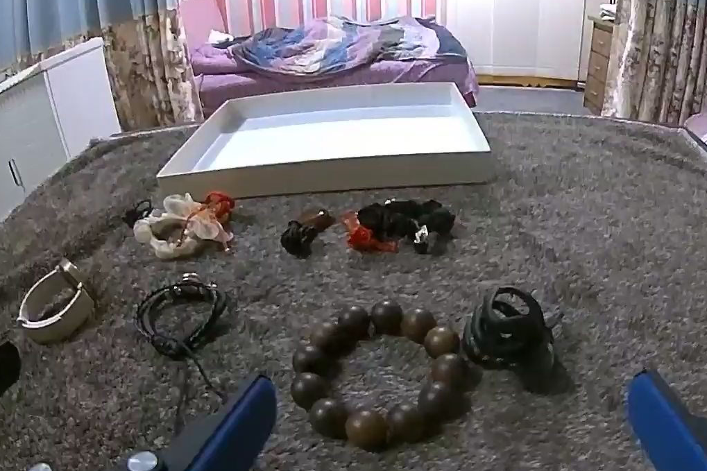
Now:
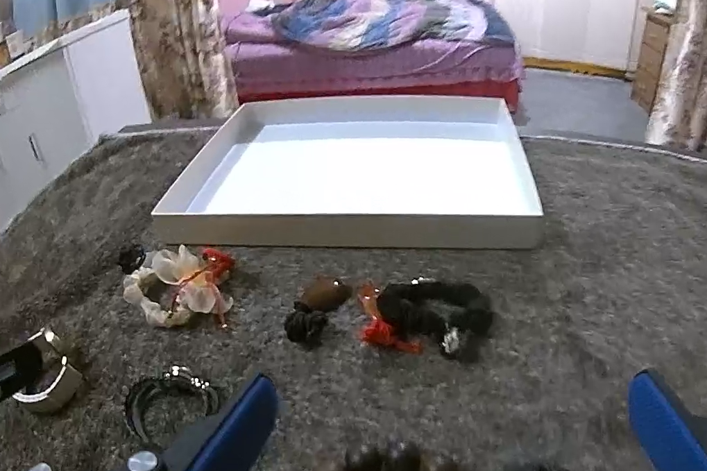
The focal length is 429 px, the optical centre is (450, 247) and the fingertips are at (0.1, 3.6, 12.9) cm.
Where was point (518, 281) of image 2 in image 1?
[475, 203]
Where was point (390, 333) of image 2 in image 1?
[370, 235]
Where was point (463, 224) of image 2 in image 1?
[425, 160]
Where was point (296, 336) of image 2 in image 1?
[291, 245]
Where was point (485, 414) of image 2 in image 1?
[455, 287]
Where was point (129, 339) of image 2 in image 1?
[139, 272]
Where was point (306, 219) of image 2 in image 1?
[294, 166]
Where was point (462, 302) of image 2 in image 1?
[428, 211]
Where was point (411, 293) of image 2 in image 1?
[386, 208]
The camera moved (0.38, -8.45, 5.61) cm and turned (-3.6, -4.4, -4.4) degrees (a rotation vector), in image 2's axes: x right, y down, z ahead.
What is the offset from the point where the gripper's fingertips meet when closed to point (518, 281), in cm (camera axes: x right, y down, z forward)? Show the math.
Match in image 1: (475, 203)
Lens distortion: small
With the camera's turn undone = (475, 203) rotated by (3.6, 4.4, 4.4) degrees = (513, 178)
Disparity in y = 178 - 281 = -103 px
Pixels from centre = 178 - 247 = -69 px
Depth = (focal length · move down - pixels from centre · move ahead) / disparity = (429 · (-8.45) - (-69) · 5.61) / (-103) = (-3625.05 - (-387.09)) / (-103) = -3237.96 / (-103) = 31.4 cm
Right of the camera = (x - centre x) · depth / focal length = (518 - 450) · 31.4 / 429 = 5.0 cm
Down from the camera = (y - centre y) · depth / focal length = (281 - 247) · 31.4 / 429 = 2.5 cm
From the fingertips = (right, down, depth) - fingertips = (5.0, 2.5, 31.4) - (0.1, 3.6, 12.9) = (4.9, -1.1, 18.5) cm
Between the fingers? no
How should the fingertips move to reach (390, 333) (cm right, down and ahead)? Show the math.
Match in image 1: (370, 235)
Lens distortion: small
With the camera's turn undone = (370, 235) rotated by (3.6, 4.4, 4.4) degrees = (406, 203)
Disparity in y = 203 - 333 = -130 px
Pixels from centre = 203 - 247 = -44 px
Depth = (focal length · move down - pixels from centre · move ahead) / disparity = (429 · (-8.45) - (-44) · 5.61) / (-130) = (-3625.05 - (-246.84)) / (-130) = -3378.21 / (-130) = 26.0 cm
Right of the camera = (x - centre x) · depth / focal length = (390 - 450) · 26.0 / 429 = -3.6 cm
Down from the camera = (y - centre y) · depth / focal length = (333 - 247) · 26.0 / 429 = 5.2 cm
From the fingertips = (right, down, depth) - fingertips = (-3.6, 5.2, 26.0) - (0.1, 3.6, 12.9) = (-3.7, 1.6, 13.1) cm
Between the fingers? no
